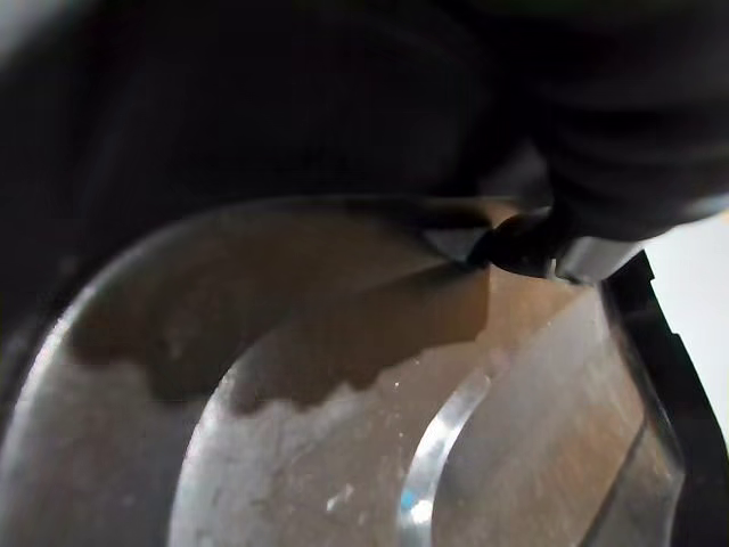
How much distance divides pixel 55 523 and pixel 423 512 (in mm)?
85

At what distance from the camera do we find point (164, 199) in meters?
0.072

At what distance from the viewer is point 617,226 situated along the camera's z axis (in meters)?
0.063

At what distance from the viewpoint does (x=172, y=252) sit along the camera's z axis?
7.5 cm

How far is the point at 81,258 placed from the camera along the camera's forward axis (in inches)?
2.68

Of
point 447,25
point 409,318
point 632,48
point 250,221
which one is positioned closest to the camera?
point 632,48

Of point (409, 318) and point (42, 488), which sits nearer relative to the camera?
point (42, 488)

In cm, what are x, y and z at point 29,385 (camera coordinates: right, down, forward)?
(-6.8, 2.0, 6.7)

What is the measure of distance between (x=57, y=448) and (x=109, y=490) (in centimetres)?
1.3

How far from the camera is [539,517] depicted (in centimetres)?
11.8

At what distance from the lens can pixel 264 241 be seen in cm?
8.2

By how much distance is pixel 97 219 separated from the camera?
6.8 cm

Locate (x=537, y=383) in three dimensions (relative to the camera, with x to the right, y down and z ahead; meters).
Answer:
(0.061, 0.038, 0.131)

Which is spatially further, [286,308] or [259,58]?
[286,308]

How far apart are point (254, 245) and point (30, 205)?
39 mm

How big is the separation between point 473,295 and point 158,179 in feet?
0.307

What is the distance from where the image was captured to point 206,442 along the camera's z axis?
0.077m

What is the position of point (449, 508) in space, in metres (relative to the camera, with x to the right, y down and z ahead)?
(0.022, 0.067, 0.102)

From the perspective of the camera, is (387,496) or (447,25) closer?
(447,25)

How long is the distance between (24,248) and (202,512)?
2.51 inches

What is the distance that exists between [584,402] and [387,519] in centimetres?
9.9

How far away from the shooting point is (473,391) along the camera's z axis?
115mm

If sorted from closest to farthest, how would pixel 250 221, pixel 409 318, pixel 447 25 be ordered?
pixel 447 25
pixel 250 221
pixel 409 318
